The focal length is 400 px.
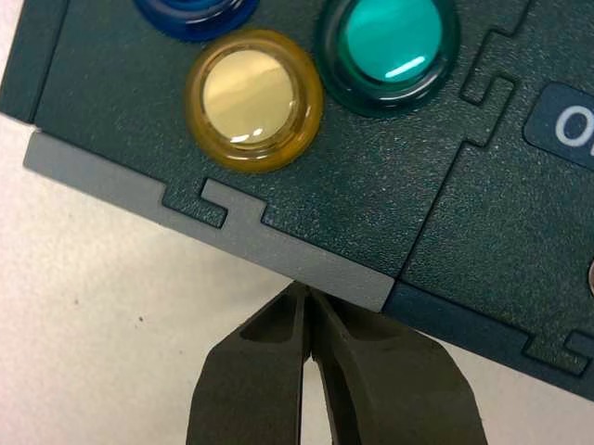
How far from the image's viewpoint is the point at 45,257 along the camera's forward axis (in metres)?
0.19

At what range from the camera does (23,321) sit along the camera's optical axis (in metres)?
0.20

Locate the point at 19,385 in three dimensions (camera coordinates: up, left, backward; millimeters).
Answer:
(-86, 147, -204)

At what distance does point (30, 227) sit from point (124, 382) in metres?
0.09

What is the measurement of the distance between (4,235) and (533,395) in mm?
275

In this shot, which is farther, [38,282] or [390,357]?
[38,282]

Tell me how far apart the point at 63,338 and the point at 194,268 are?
80 millimetres

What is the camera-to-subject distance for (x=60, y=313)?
7.77 inches

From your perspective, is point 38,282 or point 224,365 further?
point 38,282

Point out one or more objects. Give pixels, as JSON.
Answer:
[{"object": "blue button", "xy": [198, 12]}]

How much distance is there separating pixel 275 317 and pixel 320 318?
15 millimetres

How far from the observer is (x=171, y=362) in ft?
0.66

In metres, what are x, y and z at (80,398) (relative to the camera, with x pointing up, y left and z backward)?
(-0.093, 0.114, -0.206)

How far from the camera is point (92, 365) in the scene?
0.20 m

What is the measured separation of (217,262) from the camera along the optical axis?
19.2 cm

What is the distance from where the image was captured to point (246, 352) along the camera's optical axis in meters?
0.08

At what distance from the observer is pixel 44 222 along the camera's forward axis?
7.47 inches
